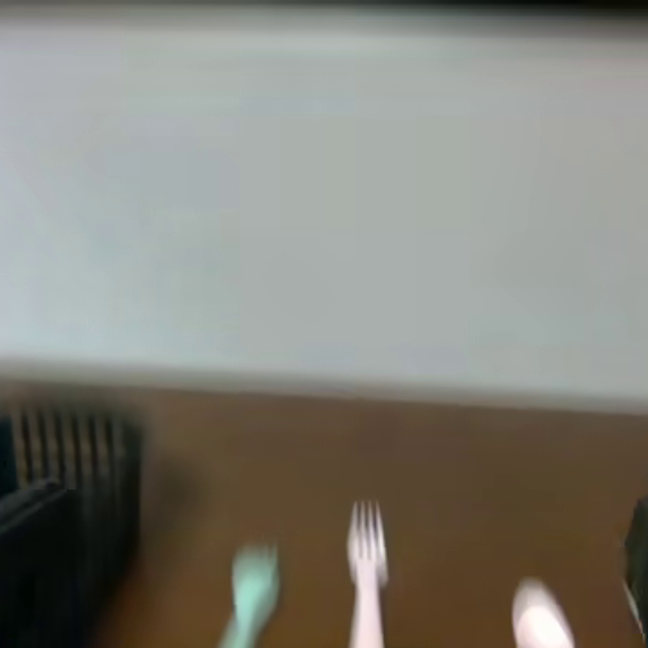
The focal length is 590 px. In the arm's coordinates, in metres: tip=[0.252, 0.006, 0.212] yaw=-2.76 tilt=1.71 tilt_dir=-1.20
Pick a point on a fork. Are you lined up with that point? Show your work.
Fork: at (364, 540)
Spot straight below the gripper: below the picture
Error right in the picture ≈ 0.005 m
Error up in the picture ≈ 0.278 m
Picture right, in the arm's axes = (cos(yaw), sin(yaw)) = (cos(-2.76), sin(-2.76)) = (-0.928, -0.372)
Picture up, in the arm's axes = (-sin(yaw), cos(yaw)) = (0.372, -0.928)
Move = error right * picture right + error up * picture up = 0.005 * (-0.928, -0.372) + 0.278 * (0.372, -0.928) = (0.099, -0.260) m
Target = tip + move = (0.252, 0.006) + (0.099, -0.260) = (0.351, -0.254) m
Distance to move = sqrt(0.099^2 + (-0.260)^2) = 0.278 m
Lined up (within 0.02 m)? 0.278 >= 0.02, so no
